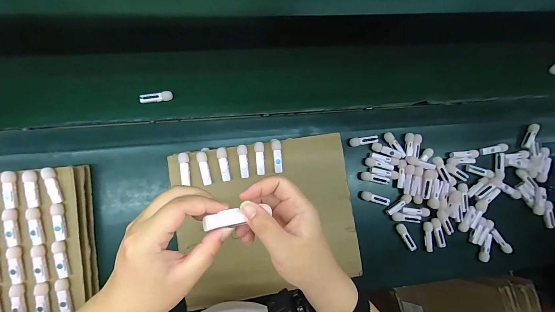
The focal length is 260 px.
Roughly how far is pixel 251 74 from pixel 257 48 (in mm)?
59

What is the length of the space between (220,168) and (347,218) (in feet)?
0.911

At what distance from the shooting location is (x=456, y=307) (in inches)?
31.00

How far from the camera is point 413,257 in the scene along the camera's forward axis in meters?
0.597

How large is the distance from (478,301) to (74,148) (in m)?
1.054

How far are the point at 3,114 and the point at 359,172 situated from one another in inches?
30.80

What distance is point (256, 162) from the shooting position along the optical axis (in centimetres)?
52.1

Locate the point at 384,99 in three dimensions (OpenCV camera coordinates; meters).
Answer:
(0.264, -0.139, 0.655)

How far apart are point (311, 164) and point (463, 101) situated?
0.441 metres

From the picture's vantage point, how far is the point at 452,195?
23.86 inches

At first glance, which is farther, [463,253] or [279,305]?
[463,253]

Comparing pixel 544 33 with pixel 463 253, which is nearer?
pixel 463 253

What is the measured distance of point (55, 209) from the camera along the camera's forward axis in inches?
18.72

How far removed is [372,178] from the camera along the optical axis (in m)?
0.594

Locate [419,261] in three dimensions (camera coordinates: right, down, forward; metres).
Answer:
(0.321, 0.239, 0.600)

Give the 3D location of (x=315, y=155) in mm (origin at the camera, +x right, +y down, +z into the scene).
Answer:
(80, -1, 560)

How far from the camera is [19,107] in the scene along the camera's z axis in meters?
0.565

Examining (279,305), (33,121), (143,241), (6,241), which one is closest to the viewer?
(143,241)

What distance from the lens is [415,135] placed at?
0.614 m

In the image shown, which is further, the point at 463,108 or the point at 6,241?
the point at 463,108

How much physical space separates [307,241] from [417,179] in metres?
0.465

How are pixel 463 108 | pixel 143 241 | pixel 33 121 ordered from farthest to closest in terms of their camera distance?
pixel 463 108 > pixel 33 121 > pixel 143 241

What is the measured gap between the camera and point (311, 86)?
0.616 meters
